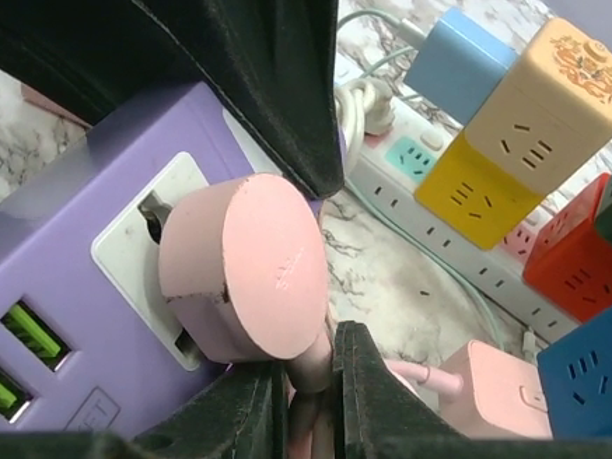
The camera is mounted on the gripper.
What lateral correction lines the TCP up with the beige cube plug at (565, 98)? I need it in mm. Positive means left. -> -110
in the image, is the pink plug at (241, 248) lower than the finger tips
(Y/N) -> N
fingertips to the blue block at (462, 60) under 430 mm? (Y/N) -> Y
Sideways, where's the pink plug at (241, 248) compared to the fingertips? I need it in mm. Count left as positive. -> +12
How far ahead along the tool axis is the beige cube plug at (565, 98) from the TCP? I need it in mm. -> 137
